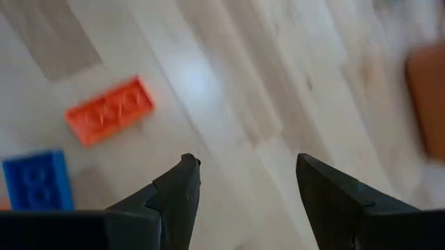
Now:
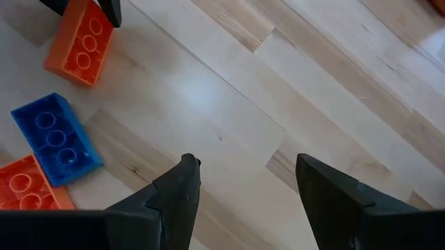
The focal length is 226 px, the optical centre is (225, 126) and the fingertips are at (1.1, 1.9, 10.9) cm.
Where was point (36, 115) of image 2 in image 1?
[27, 167]
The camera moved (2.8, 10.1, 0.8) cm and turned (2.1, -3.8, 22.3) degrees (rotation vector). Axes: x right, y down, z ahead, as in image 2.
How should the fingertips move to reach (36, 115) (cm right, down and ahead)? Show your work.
Same point in image 1: (27, 167)
Lens distortion: small
With the camera's turn undone = (27, 167) rotated by (-2.1, 3.8, -22.3) degrees = (80, 240)
Shift in y = 240 − 115 = 125 px
Pixels from centre = 240 − 126 = 114 px
Depth = (focal length × move down − pixels from centre × move ahead) / shift = (226 × 10.1 − 114 × 0.8) / 125 = (2282.6 − 91.2) / 125 = 2191.4 / 125 = 17.5 cm
Right of the camera ≈ -14.8 cm
Down from the camera ≈ -0.8 cm
Offset = (right, down, depth) − fingertips = (-14.8, -0.8, 17.5) − (1.1, 1.9, 10.9) = (-15.9, -2.7, 6.6) cm
Would closing now pinch that exact spot? no
